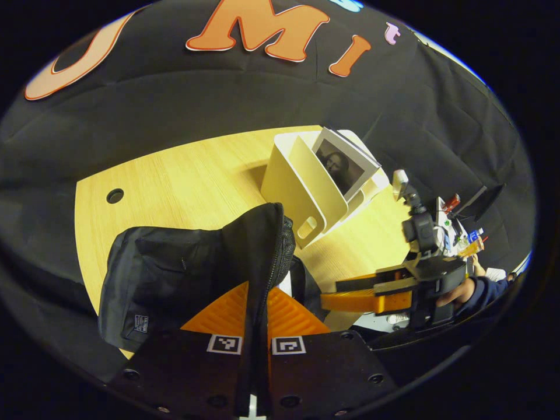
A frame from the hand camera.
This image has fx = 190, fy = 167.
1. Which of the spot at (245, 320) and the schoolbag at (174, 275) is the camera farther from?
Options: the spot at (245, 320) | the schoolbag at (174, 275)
the schoolbag at (174, 275)
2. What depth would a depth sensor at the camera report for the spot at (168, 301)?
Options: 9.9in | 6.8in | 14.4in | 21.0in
9.9in
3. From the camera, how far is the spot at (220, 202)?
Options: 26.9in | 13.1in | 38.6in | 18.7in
18.7in
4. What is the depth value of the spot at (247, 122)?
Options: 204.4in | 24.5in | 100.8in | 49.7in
24.5in
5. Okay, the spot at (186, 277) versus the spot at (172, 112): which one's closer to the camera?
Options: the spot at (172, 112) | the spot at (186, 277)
the spot at (186, 277)
